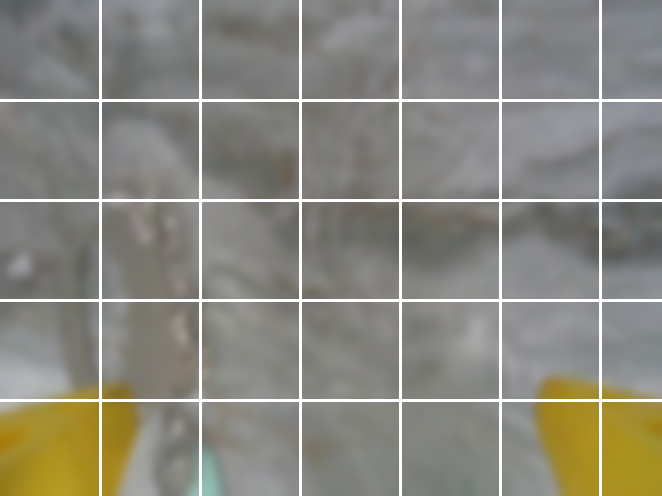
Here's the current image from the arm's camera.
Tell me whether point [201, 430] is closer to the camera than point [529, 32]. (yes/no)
yes
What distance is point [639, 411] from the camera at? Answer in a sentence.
The photo places point [639, 411] at a depth of 0.073 meters.
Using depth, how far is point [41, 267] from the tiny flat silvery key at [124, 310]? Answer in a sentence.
The vector from point [41, 267] to the tiny flat silvery key at [124, 310] has a length of 0.080 meters.
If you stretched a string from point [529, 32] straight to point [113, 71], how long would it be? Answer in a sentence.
Going straight from point [529, 32] to point [113, 71] covers 0.322 meters.
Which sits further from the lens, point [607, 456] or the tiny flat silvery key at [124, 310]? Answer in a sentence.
Of the tiny flat silvery key at [124, 310] and point [607, 456], the one sitting further away is the tiny flat silvery key at [124, 310].
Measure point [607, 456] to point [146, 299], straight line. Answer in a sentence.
The distance separating point [607, 456] and point [146, 299] is roughly 0.242 meters.
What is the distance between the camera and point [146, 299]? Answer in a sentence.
From where the picture was taken, point [146, 299] is about 0.249 meters away.
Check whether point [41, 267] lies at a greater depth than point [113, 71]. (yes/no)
no
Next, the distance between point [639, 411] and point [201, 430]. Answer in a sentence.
Point [639, 411] and point [201, 430] are 0.199 meters apart.
